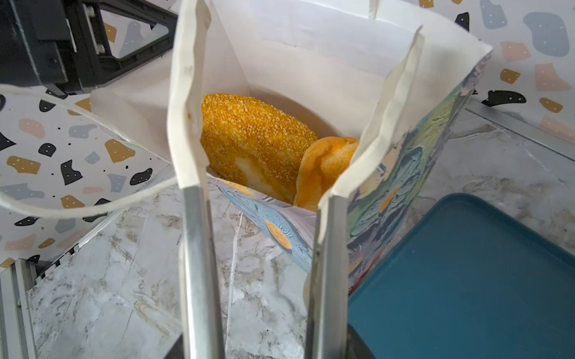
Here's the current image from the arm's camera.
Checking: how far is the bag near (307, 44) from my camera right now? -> 225 mm
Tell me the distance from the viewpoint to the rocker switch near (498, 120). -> not visible
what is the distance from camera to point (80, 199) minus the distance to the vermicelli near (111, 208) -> not in the image
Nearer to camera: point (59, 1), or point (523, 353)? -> point (59, 1)
